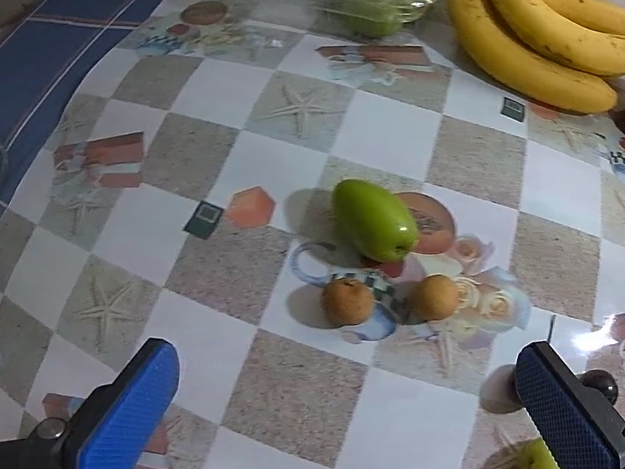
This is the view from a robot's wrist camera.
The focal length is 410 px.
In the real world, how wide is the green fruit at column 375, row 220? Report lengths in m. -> 0.035 metres
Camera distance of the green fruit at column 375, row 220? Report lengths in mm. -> 219 millimetres
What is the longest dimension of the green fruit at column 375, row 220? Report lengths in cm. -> 5.6 centimetres
